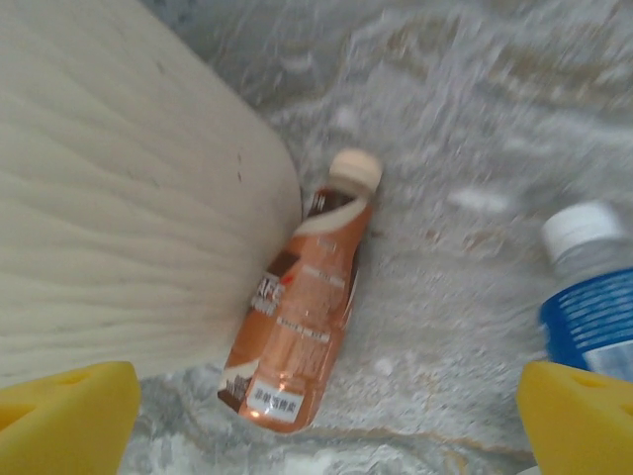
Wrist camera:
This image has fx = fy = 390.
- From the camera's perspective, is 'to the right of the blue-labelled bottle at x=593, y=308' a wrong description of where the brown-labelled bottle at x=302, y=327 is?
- Yes
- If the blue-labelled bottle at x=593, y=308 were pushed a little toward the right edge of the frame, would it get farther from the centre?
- Yes
